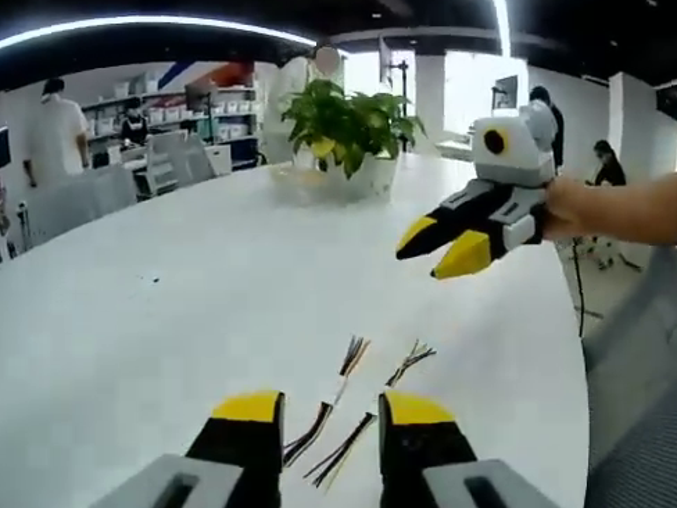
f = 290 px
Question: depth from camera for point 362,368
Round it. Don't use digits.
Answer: Twenty-seven centimetres

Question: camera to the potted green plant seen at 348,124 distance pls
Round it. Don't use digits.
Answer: Sixty-eight centimetres

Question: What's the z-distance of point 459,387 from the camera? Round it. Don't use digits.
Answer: Twenty-four centimetres

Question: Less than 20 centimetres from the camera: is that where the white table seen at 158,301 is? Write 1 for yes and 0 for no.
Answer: 0

